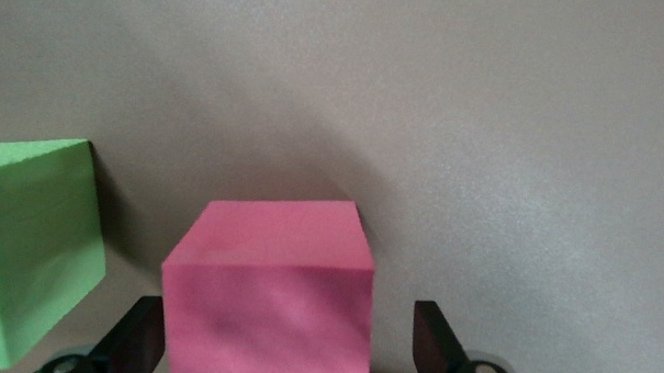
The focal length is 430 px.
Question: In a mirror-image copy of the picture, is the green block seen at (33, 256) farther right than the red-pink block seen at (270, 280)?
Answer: yes

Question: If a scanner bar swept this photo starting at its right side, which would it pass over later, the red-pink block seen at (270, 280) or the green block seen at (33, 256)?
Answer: the green block

